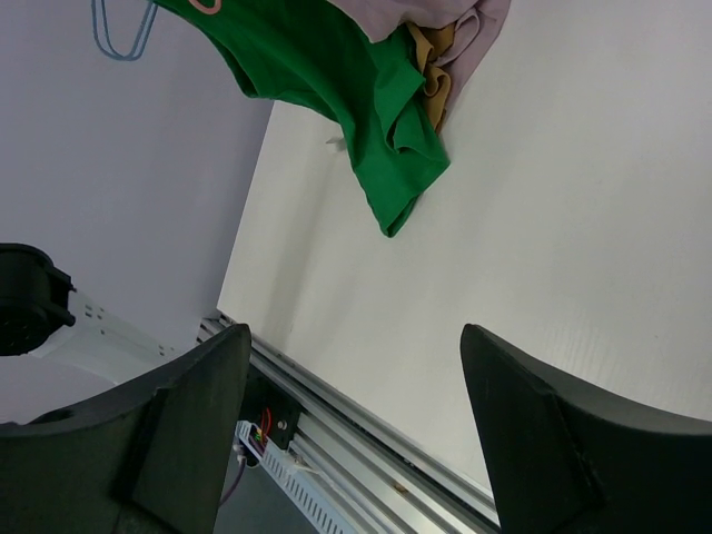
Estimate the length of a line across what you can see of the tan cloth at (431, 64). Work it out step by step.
True size: about 11.4 cm
Opposite edges: (431, 29), (431, 122)
Size in pixels = 122 - 29 = 93 px
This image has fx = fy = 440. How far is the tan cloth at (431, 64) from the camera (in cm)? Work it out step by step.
Depth = focal length * true size / size in pixels = 440 * 11.4 / 93 = 53.9 cm
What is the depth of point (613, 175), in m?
0.359
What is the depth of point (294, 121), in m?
0.793
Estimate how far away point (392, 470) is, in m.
0.460
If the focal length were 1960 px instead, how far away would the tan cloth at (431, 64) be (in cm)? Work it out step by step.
Depth = focal length * true size / size in pixels = 1960 * 11.4 / 93 = 240.3 cm
